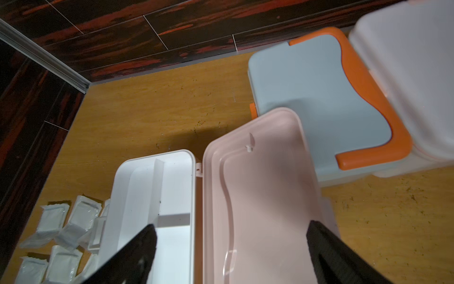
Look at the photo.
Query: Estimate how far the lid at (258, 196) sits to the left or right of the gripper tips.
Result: The lateral offset of the lid at (258, 196) from the gripper fingertips is 34 millimeters to the right.
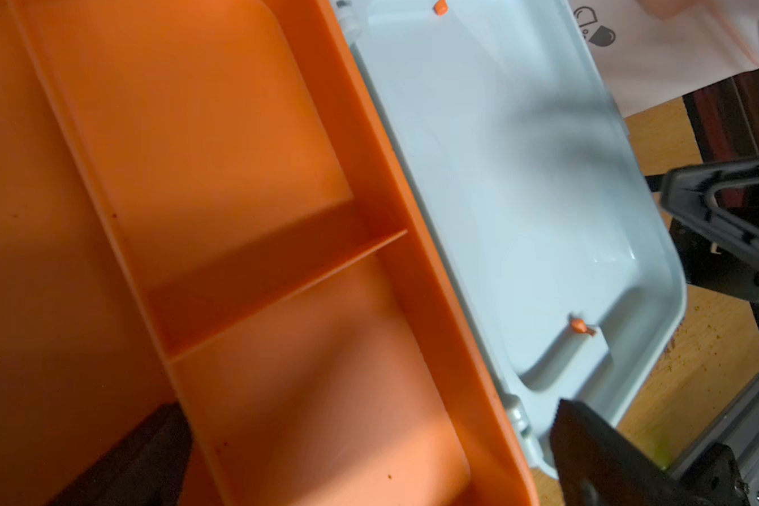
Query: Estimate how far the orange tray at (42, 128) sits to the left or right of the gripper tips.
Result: The lateral offset of the orange tray at (42, 128) from the gripper fingertips is 87 millimeters to the left.
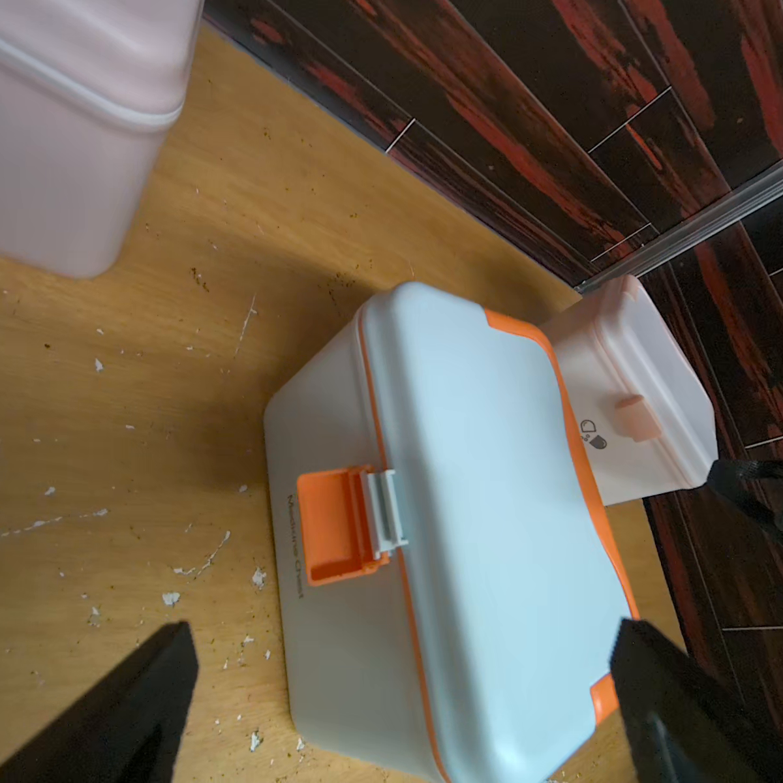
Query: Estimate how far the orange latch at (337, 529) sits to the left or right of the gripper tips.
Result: The lateral offset of the orange latch at (337, 529) from the gripper fingertips is 27 millimeters to the left.
